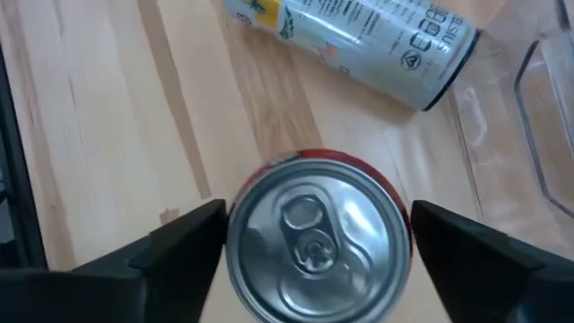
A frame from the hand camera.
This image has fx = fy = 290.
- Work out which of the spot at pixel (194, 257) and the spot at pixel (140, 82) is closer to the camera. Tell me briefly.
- Closer: the spot at pixel (194, 257)
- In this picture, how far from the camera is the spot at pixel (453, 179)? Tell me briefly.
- I'd estimate 20 cm.
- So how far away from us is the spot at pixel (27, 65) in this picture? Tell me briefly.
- Approximately 25 cm.
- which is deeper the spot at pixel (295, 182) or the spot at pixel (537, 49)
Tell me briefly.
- Farther: the spot at pixel (537, 49)
